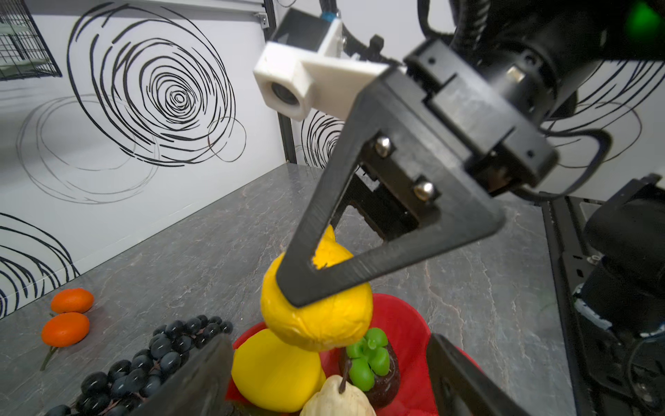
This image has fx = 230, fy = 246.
Check whether the distance from the camera to the surface at column 310, row 95 exceeds 200 mm. Return a boolean.
Answer: false
Along the viewing direction, how far away is the surface at column 271, row 61?
Answer: 128 mm
Which one is deeper in the image, the surface at column 121, row 273 or the surface at column 528, row 137?
Answer: the surface at column 121, row 273
Tell me how far it is between the surface at column 248, row 391 and the surface at column 121, row 273.
Answer: 396 mm
Please give distance of the surface at column 97, row 221 from the surface at column 310, row 95.
Answer: 583 mm
